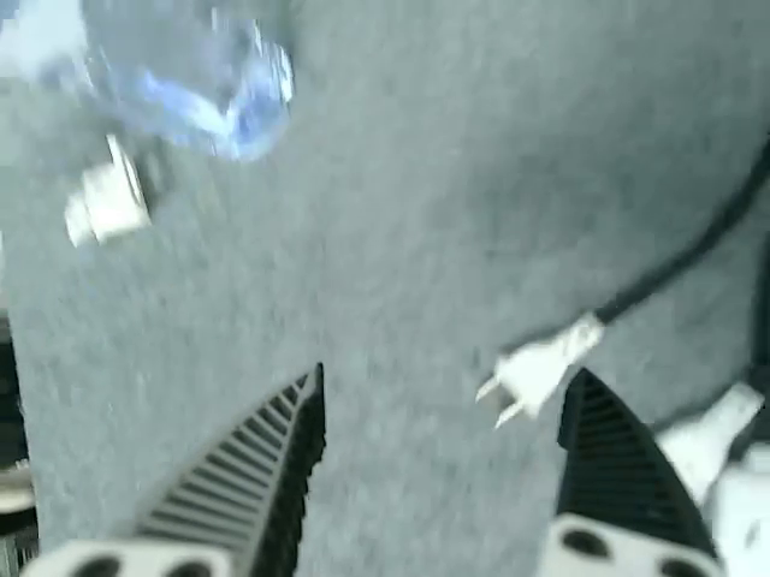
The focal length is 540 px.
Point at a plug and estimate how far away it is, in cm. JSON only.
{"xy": [527, 375], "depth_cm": 21.2}
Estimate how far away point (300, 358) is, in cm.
26.2
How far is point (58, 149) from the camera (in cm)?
33.0
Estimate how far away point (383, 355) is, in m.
0.244
